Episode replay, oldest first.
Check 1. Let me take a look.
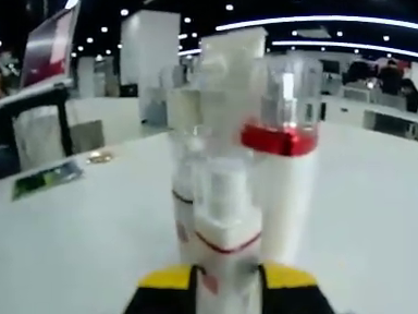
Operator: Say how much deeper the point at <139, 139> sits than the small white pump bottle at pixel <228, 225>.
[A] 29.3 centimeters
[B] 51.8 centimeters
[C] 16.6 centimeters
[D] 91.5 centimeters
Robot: [B] 51.8 centimeters
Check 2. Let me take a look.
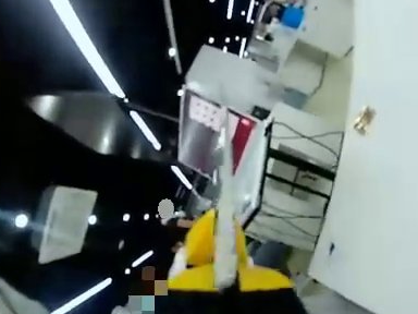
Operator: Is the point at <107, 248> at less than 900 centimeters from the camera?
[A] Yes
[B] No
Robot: [A] Yes
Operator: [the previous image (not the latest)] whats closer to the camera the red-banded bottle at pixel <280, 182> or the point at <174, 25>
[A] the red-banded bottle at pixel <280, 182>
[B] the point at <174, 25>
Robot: [A] the red-banded bottle at pixel <280, 182>
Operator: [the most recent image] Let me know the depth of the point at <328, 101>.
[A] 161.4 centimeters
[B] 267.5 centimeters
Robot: [B] 267.5 centimeters
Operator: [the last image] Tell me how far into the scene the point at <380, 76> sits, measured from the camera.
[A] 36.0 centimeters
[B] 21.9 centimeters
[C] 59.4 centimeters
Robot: [A] 36.0 centimeters
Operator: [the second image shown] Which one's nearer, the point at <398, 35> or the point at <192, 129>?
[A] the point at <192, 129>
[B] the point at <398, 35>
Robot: [B] the point at <398, 35>
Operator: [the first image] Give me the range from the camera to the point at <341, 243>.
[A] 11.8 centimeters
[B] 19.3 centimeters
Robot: [B] 19.3 centimeters
